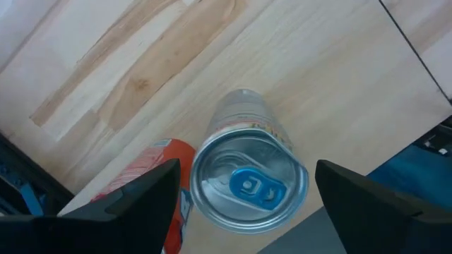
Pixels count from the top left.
> By how much, and which way, is the silver can near (x=248, y=176) off to the side of the gripper (centimetres)?
0.1 centimetres to the left
> Distance of the silver can near (x=248, y=176) from the lens?
A. 4.5 centimetres
B. 9.9 centimetres
B
